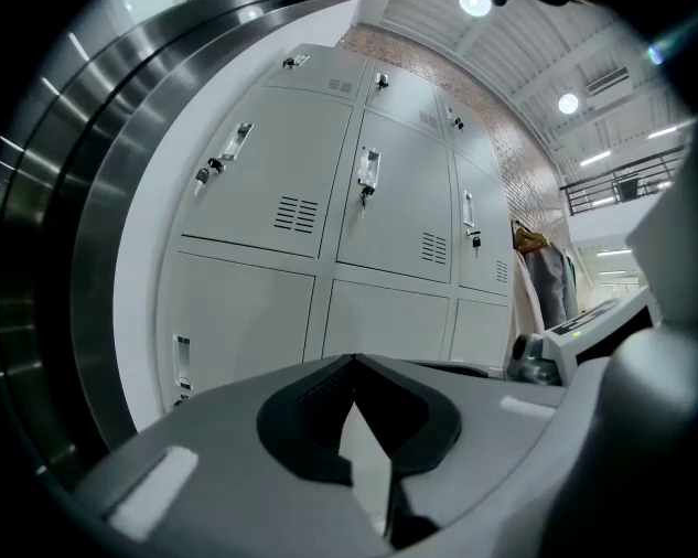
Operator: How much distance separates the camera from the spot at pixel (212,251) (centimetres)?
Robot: 23.2
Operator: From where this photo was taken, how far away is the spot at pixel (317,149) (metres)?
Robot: 0.283
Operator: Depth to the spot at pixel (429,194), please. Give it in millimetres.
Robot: 339
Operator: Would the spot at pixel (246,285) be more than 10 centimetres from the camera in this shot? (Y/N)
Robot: Y
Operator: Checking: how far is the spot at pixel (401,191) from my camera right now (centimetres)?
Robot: 32.1
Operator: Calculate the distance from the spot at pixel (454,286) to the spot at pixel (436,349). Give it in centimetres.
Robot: 14.7
